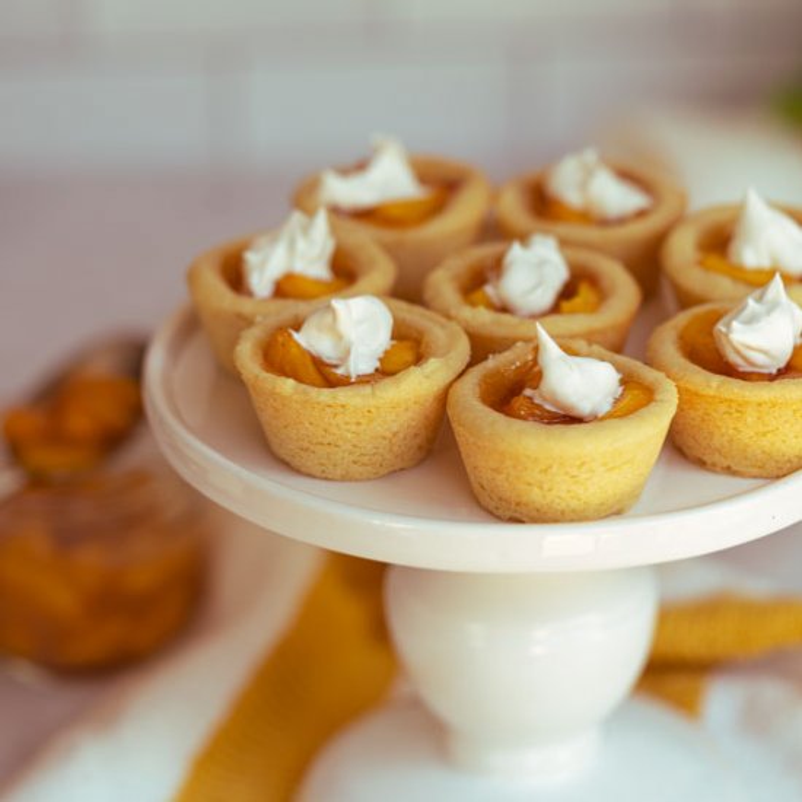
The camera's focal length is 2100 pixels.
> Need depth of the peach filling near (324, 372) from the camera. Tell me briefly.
Roughly 44.9 centimetres from the viewpoint.
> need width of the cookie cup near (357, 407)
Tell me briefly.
That'd be about 4.3 centimetres.
